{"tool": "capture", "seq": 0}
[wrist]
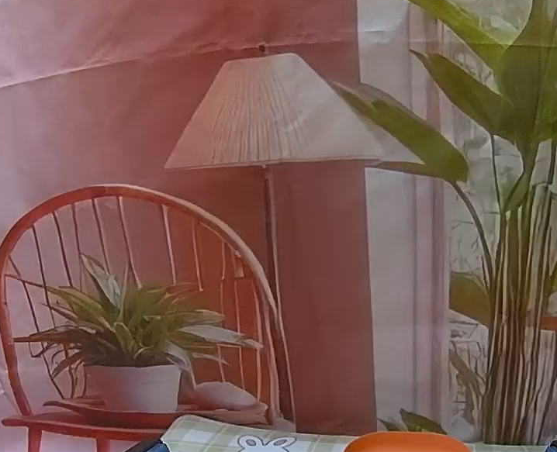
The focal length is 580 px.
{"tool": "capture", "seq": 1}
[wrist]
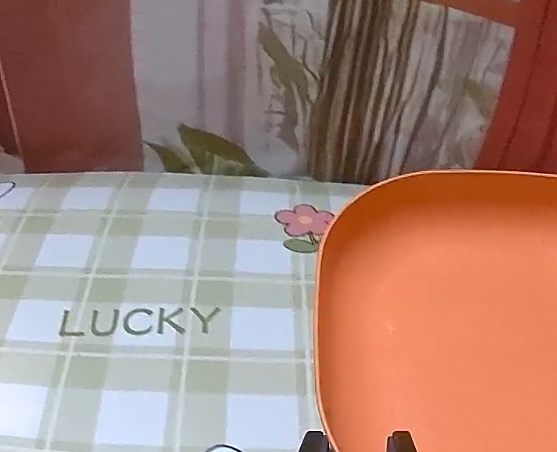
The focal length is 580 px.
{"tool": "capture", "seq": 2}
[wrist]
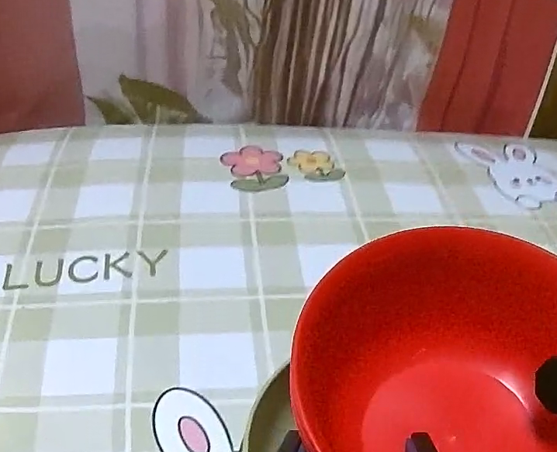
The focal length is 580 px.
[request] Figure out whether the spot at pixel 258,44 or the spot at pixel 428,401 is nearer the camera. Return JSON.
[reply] {"estimate": "spot at pixel 428,401"}
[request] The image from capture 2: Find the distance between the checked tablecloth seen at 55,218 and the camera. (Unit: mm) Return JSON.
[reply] {"estimate_mm": 342}
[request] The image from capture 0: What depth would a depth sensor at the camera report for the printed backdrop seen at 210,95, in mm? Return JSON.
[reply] {"estimate_mm": 646}
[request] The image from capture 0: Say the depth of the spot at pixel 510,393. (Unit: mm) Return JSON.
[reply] {"estimate_mm": 683}
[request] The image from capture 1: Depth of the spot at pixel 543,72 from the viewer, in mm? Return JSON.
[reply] {"estimate_mm": 429}
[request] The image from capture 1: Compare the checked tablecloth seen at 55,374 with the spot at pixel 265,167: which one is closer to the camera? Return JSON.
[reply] {"estimate": "checked tablecloth seen at 55,374"}
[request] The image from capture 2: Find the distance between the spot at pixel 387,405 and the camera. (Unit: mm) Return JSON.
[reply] {"estimate_mm": 187}
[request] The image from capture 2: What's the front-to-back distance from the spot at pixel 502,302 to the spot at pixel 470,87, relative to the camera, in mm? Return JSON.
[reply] {"estimate_mm": 281}
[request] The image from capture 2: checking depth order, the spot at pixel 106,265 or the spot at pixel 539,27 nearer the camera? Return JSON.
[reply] {"estimate": "spot at pixel 106,265"}
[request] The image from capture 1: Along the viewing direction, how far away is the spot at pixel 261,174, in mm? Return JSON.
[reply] {"estimate_mm": 513}
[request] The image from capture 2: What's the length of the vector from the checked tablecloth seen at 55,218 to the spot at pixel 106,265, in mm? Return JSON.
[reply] {"estimate_mm": 57}
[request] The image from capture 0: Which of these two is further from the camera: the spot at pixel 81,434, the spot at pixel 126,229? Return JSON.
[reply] {"estimate": "spot at pixel 81,434"}
